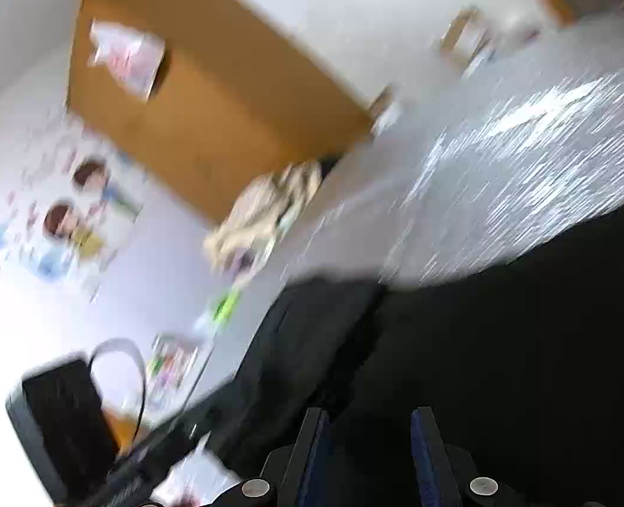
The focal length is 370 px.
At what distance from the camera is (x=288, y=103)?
1374mm

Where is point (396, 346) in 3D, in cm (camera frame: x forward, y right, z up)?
(21.0, 5.1, -5.6)

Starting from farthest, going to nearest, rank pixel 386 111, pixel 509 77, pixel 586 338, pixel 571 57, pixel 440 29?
pixel 386 111, pixel 440 29, pixel 509 77, pixel 571 57, pixel 586 338

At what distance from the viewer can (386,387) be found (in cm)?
19.3

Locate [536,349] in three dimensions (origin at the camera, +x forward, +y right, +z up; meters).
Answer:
(0.131, 0.096, -0.038)

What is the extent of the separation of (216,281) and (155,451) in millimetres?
1761

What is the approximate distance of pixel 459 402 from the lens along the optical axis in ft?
0.48

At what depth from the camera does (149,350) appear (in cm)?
158.3

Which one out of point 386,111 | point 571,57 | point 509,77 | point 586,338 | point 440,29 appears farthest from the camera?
point 386,111

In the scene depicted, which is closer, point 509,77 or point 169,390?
point 509,77

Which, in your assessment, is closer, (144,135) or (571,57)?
(571,57)

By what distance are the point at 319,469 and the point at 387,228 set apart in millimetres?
290

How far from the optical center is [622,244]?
12.5 cm

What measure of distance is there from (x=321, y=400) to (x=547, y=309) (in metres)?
0.14

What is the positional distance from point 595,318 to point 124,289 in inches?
72.06

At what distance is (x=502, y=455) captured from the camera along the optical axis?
110 mm

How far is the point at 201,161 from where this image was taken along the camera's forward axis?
1.56 metres

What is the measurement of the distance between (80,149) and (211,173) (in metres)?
0.85

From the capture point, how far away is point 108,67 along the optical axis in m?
1.28

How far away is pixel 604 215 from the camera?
0.14 m

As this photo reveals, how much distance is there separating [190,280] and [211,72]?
3.360 ft

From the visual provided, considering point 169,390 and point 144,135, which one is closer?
point 169,390

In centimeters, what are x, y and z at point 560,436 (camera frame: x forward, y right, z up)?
(9.6, 8.8, -6.3)
